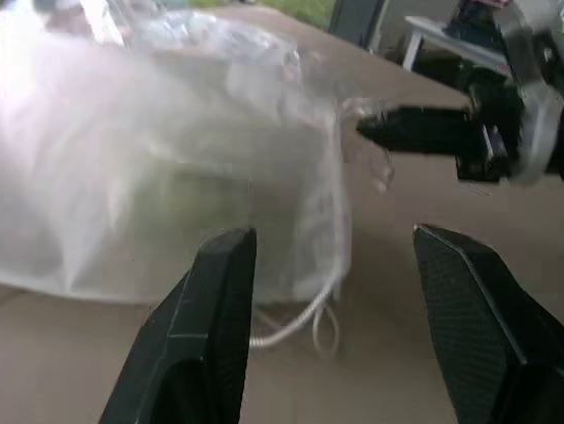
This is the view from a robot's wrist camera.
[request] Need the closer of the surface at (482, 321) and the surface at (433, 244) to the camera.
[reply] The surface at (482, 321).
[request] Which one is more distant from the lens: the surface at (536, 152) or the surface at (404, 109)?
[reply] The surface at (404, 109).
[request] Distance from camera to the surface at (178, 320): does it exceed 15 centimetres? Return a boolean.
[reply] False
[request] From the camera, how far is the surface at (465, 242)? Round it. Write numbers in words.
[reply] Eight centimetres.
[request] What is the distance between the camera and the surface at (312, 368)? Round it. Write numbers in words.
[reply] Nineteen centimetres.
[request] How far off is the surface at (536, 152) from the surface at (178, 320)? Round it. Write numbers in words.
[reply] Twenty-two centimetres.
